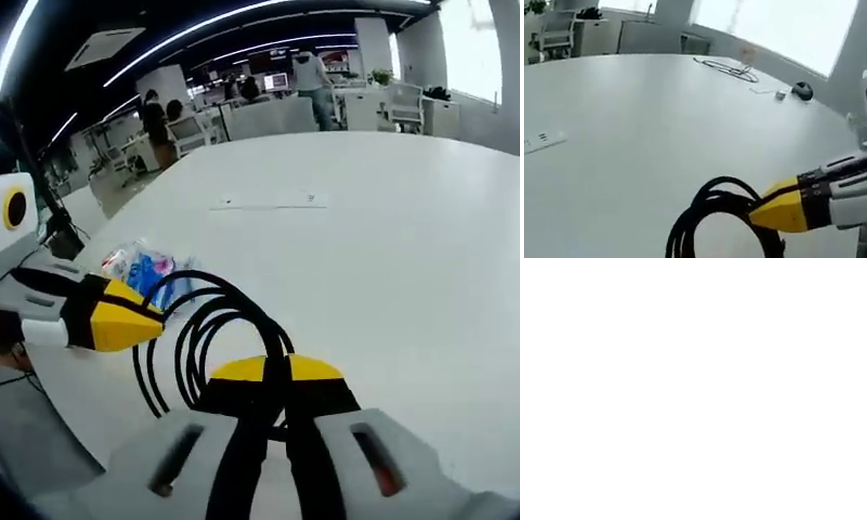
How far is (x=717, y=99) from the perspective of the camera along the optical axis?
80.2 cm

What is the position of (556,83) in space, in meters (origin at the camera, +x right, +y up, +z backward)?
(-0.434, 0.159, -0.612)

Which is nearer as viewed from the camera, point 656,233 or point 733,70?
point 656,233

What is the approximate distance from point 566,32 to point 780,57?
263.4 centimetres

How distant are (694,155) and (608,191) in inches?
7.86

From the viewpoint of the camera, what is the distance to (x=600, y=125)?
0.47 meters

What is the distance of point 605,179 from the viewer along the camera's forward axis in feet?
1.10

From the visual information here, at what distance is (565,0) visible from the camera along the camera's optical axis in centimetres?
444.3

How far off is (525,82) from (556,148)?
16.50 inches

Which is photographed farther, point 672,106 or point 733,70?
point 733,70

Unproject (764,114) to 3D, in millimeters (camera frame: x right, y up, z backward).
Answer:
(254, 58, -814)

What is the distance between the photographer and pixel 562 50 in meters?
2.65

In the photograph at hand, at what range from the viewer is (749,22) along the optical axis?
2190 mm

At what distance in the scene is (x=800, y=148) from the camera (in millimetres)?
644

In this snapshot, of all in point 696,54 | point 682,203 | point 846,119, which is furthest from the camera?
point 696,54

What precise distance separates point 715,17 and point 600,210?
2579 millimetres

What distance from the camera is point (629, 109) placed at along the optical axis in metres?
0.57

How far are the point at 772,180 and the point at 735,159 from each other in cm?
9.4

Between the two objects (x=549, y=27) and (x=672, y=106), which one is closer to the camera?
(x=672, y=106)

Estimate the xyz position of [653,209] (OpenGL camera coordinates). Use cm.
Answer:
(-6.1, -11.5, -30.9)

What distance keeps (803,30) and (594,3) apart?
392.8 cm

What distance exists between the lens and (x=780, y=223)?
0.476ft

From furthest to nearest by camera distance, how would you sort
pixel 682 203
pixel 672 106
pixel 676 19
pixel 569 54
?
pixel 569 54 → pixel 676 19 → pixel 672 106 → pixel 682 203
